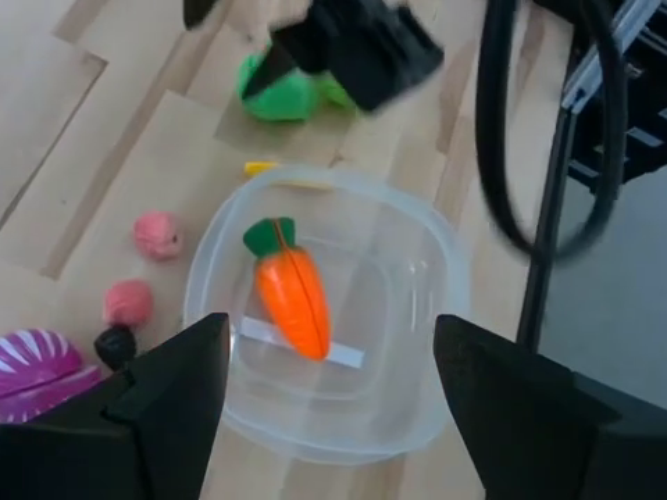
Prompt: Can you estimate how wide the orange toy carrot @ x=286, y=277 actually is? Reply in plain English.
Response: 37 millimeters, roughly.

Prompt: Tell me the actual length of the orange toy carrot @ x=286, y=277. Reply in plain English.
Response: I'd guess 95 millimeters.

